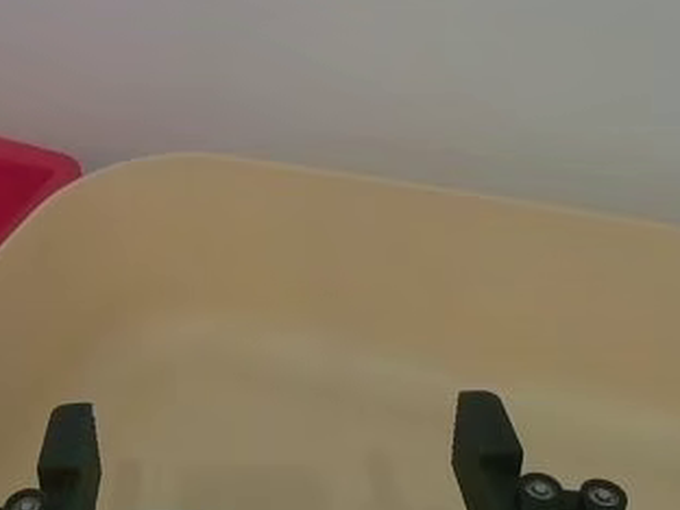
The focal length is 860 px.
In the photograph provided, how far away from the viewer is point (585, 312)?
25.7cm

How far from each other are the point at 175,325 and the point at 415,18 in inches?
5.20

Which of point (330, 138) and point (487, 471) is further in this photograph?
point (330, 138)

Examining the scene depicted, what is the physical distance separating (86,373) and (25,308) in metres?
0.040

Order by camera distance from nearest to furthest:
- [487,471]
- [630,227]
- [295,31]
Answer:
[487,471] → [630,227] → [295,31]

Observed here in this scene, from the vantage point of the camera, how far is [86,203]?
0.848 feet

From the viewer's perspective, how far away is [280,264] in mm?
272

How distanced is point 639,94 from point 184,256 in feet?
0.508

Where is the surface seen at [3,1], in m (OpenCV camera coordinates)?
(-0.138, -0.105, 0.336)

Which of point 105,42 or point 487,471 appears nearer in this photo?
point 487,471

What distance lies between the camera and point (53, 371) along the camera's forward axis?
0.265 metres

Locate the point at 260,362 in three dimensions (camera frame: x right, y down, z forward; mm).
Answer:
(-27, 36, 291)

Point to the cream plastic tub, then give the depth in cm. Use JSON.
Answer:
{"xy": [301, 256], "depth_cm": 26.8}

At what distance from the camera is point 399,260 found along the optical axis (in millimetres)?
261

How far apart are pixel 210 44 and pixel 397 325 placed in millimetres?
131

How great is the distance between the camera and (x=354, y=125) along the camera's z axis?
0.325 metres

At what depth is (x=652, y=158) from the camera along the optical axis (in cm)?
30.0

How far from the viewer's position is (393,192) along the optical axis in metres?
0.249
